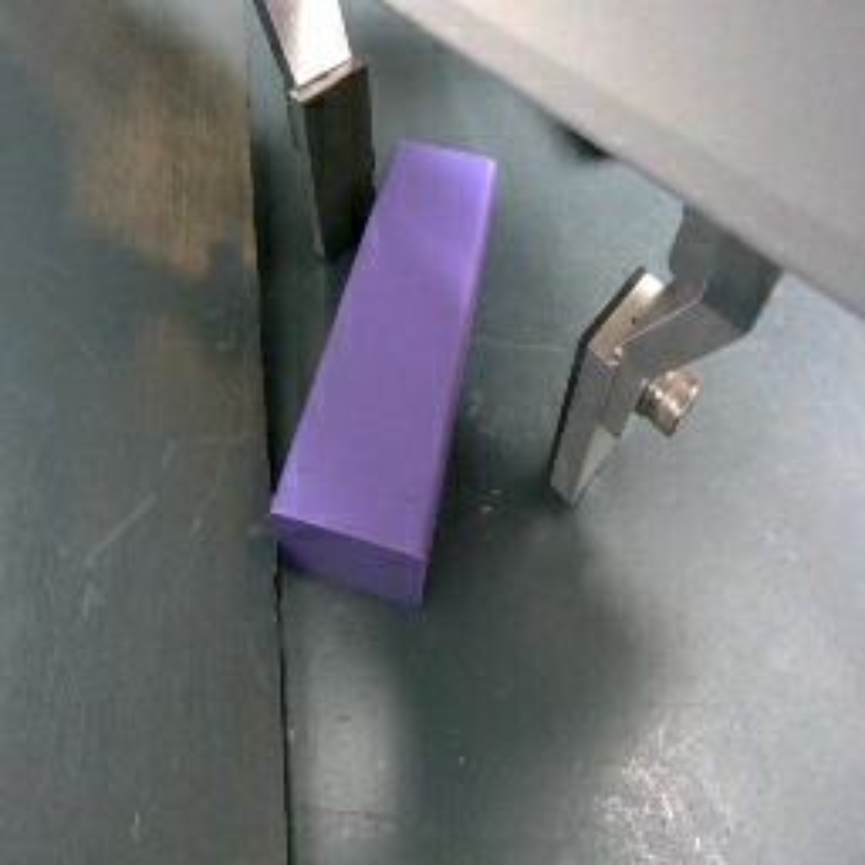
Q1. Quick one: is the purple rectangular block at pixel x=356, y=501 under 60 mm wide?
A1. Yes

